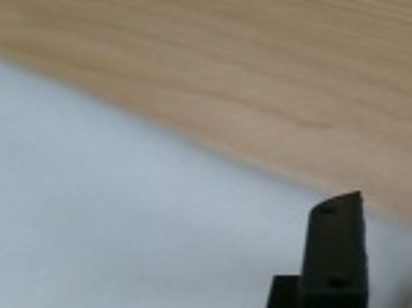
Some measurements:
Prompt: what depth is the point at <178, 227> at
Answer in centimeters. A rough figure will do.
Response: 15cm.

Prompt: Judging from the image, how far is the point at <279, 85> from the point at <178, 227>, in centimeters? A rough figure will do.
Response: 6cm.

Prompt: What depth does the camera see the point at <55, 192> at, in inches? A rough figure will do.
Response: 7in.

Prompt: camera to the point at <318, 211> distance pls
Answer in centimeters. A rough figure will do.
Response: 9cm.

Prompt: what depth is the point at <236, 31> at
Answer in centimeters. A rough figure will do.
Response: 20cm.

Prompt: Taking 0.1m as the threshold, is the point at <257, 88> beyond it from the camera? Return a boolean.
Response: True

